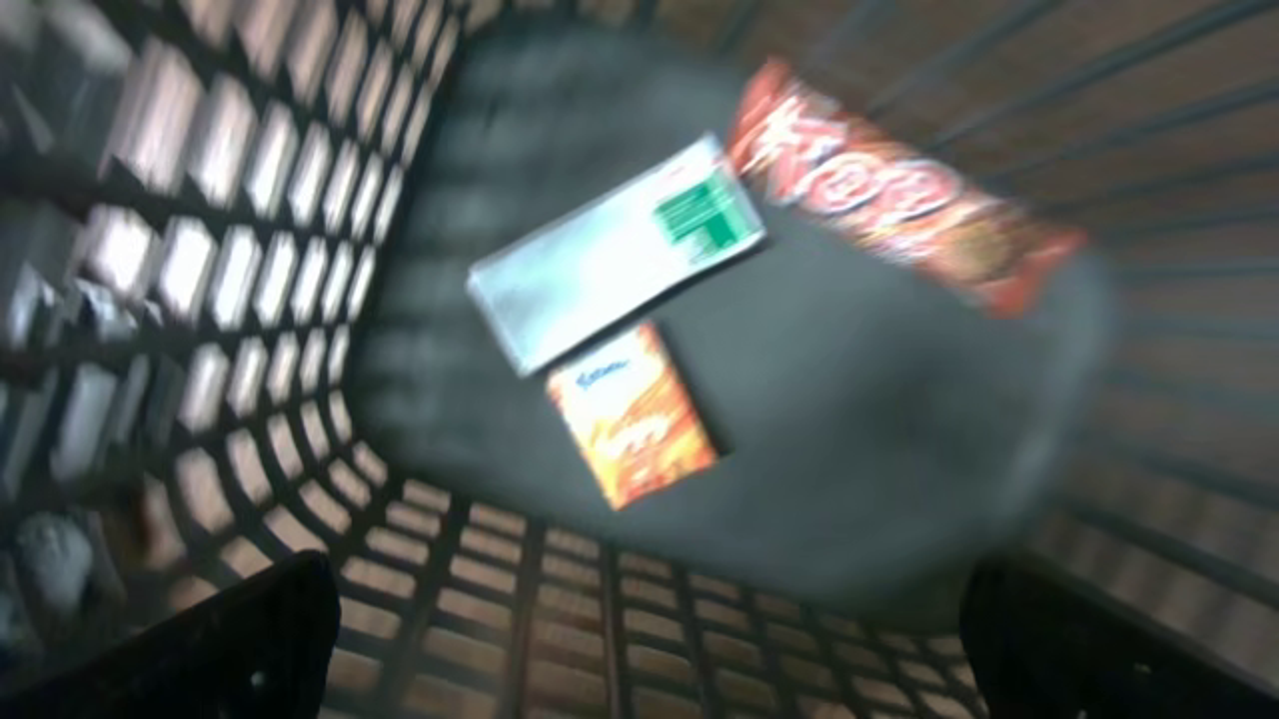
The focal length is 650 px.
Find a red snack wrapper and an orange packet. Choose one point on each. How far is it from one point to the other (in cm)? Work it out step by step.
Red snack wrapper: pixel (810, 152), depth ≈ 29.8 cm
Orange packet: pixel (620, 396), depth ≈ 30.1 cm
Gap in the image plane ≈ 14.2 cm
Depth gap = 30.1 - 29.8 = 0.3 cm
Total distance = √(gap in the image plane² + depth gap²) = √(14.2² + 0.3²) = 14.2 cm
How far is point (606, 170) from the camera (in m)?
0.31
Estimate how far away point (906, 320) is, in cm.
34.1
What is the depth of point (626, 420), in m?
0.30
